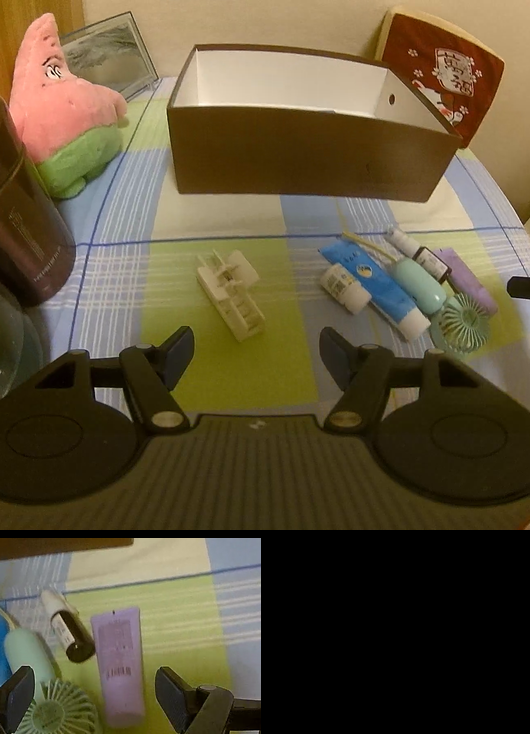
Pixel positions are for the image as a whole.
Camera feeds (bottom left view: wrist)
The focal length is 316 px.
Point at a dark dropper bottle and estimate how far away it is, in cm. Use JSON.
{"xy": [70, 631], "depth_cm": 26.6}
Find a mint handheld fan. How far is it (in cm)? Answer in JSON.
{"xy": [53, 710], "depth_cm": 21.2}
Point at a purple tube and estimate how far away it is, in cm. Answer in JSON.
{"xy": [122, 664], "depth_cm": 23.3}
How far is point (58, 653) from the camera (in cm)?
28.2
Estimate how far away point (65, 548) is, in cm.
34.9
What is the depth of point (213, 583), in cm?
28.0
